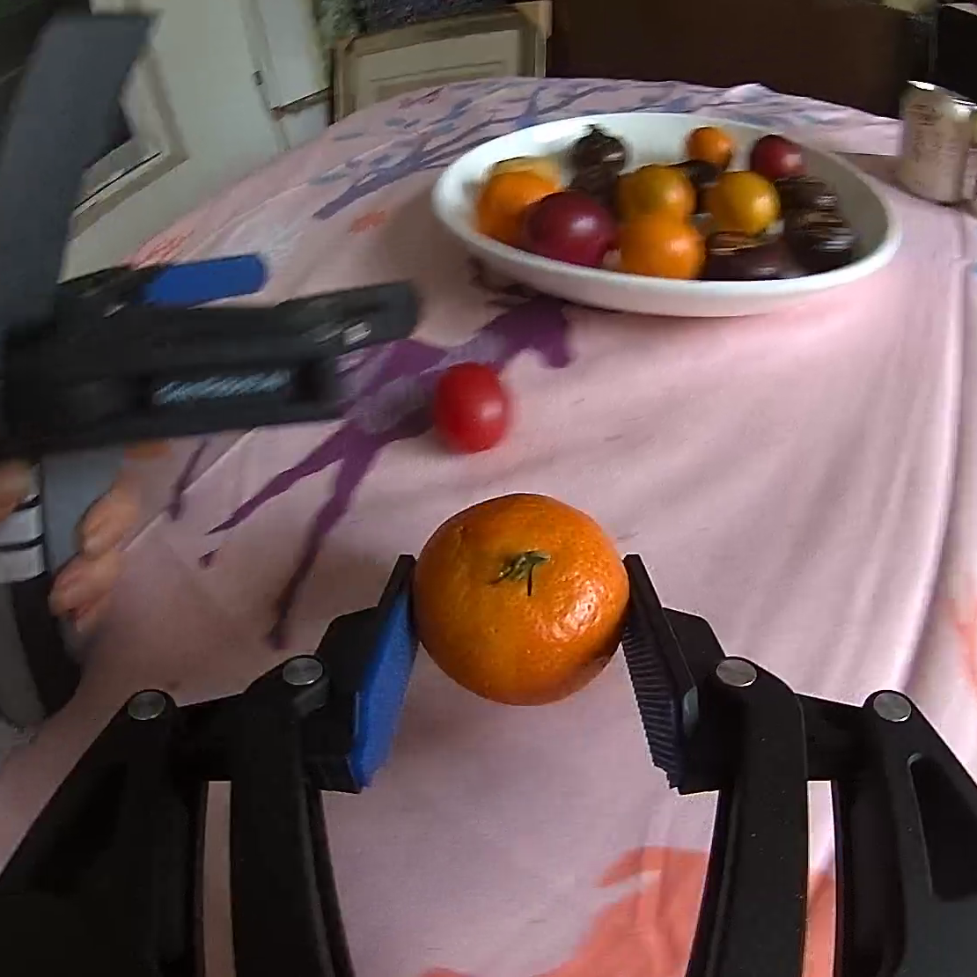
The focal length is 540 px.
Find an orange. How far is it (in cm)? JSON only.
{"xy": [520, 589], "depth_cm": 9.3}
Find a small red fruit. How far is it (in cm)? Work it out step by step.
Location: (472, 410)
Opposite edges: (471, 363), (471, 451)
Span in the image = 451 - 363 = 88 px
Physical span ≈ 3.0 cm
Distance from the camera = focal length · physical span / span in the image = 540 · 3.0 / 88 = 18.4 cm
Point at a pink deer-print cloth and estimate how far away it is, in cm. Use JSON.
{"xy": [946, 482], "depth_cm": 14.8}
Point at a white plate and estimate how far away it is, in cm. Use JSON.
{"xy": [652, 136], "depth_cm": 34.7}
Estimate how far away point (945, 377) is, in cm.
18.1
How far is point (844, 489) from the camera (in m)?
0.16
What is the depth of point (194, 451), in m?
0.21
